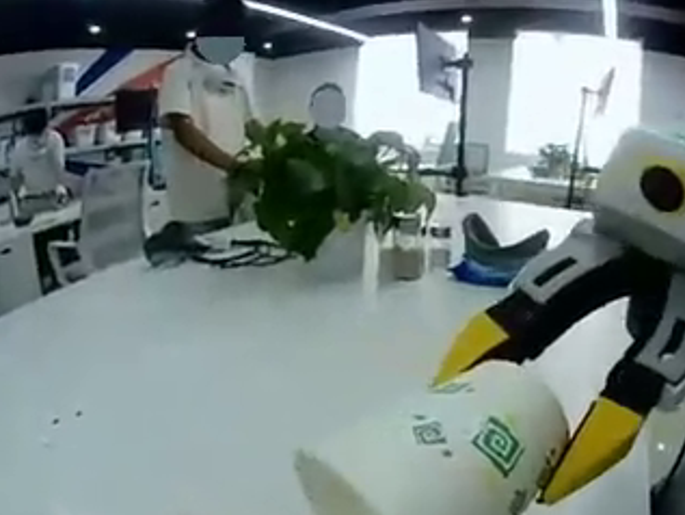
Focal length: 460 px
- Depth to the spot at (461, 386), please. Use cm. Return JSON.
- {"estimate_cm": 15.2}
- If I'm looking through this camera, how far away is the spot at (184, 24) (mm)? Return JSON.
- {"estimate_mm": 4971}
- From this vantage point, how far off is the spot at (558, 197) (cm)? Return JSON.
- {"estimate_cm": 322.3}
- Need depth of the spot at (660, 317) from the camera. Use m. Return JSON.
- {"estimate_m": 0.169}
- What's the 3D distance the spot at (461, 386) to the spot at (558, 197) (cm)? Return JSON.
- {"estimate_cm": 349.5}
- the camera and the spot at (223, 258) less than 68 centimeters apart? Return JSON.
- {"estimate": false}
